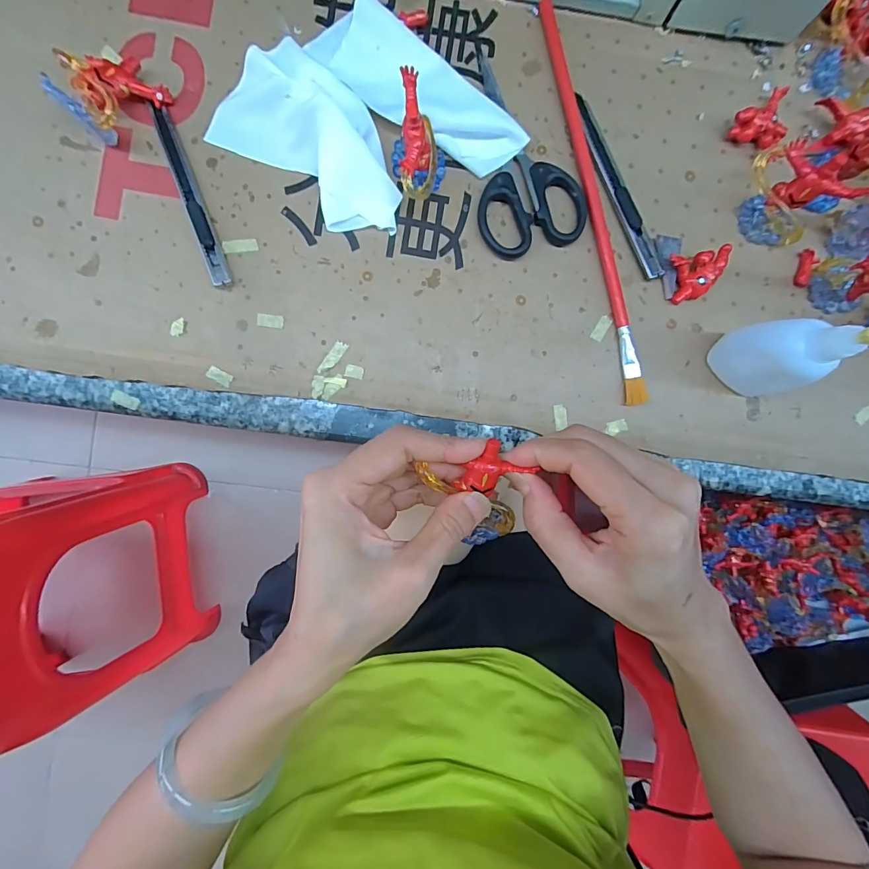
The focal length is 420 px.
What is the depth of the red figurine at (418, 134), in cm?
24.5
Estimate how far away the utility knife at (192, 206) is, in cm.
25.5
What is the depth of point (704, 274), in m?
0.262
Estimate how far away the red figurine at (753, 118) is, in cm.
27.0
